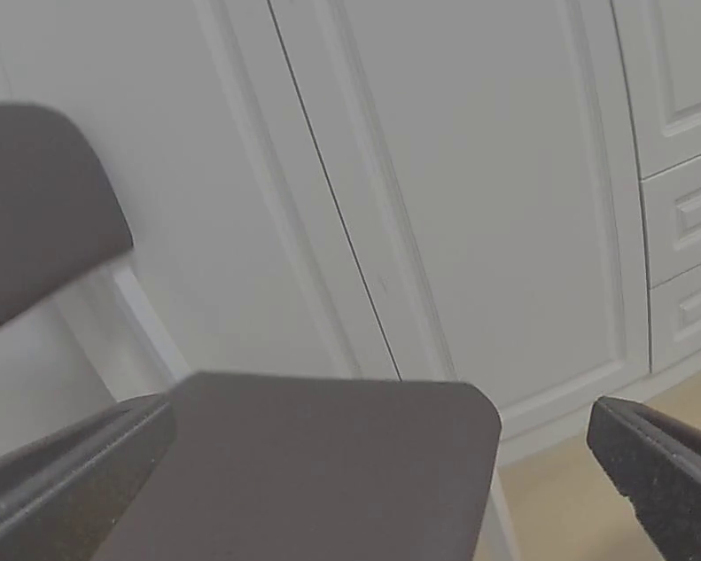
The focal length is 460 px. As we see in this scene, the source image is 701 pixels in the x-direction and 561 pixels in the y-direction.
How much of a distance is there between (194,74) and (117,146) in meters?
0.123

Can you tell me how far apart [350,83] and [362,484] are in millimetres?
385

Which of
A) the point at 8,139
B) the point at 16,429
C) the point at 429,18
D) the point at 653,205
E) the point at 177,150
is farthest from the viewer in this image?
the point at 16,429

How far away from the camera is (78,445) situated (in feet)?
0.247

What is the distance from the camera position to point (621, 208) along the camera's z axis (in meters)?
0.564

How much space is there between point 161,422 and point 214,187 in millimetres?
448

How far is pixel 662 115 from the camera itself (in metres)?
0.507

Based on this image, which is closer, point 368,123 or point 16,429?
point 368,123

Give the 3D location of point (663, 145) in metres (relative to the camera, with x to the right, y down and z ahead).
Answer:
(0.429, -0.168, 0.526)

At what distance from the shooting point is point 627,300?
2.089 ft

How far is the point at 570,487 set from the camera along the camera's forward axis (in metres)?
0.697

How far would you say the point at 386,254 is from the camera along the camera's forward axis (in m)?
0.564

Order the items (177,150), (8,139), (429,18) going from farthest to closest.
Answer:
1. (177,150)
2. (429,18)
3. (8,139)

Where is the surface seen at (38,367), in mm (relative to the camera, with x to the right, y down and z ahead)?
(-547, 174, 739)

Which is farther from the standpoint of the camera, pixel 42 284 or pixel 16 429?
pixel 16 429

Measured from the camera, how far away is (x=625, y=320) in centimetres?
65.5

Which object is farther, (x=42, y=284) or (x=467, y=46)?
(x=467, y=46)

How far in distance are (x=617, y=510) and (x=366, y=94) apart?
27.84 inches

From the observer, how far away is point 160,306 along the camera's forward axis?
0.569 metres

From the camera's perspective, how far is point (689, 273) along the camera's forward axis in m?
0.627

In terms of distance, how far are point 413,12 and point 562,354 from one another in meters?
0.535

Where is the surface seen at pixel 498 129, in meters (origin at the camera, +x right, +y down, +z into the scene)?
(0.174, -0.173, 0.502)

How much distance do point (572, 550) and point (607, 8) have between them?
2.467 ft
